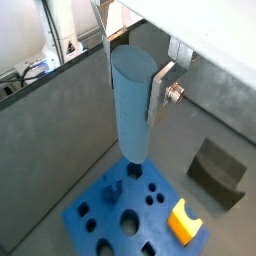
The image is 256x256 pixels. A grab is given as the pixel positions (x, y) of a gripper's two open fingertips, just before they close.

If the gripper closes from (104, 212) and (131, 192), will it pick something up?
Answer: No

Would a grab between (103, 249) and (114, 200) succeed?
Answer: No

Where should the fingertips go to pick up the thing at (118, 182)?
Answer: [[99, 200], [126, 181]]

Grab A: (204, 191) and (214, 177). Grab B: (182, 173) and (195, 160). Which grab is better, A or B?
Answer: A

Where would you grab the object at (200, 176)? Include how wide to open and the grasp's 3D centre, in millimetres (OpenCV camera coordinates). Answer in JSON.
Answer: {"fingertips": [[215, 200], [220, 178]], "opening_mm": 55, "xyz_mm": [236, 114, 394]}

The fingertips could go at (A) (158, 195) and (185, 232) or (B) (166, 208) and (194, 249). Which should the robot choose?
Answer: B

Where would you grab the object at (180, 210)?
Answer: [[174, 196], [191, 255]]

